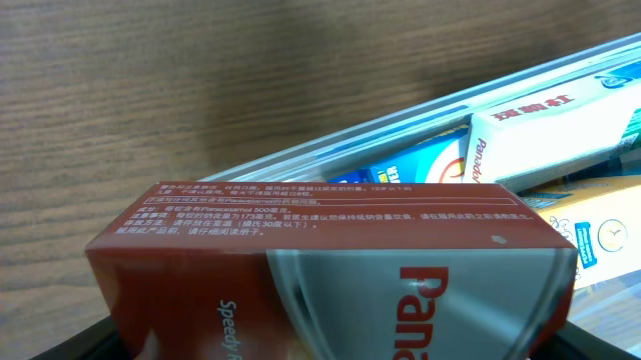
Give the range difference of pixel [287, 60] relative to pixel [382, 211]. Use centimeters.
15.7 cm
